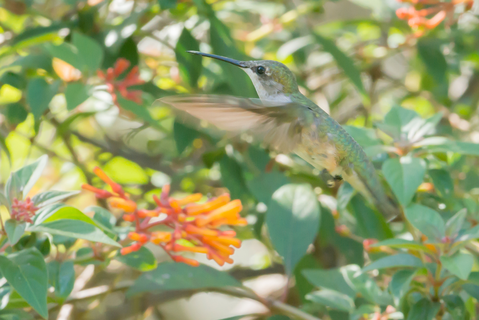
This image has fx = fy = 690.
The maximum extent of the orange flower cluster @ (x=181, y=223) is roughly five centimetres.
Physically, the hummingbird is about nine centimetres in length.
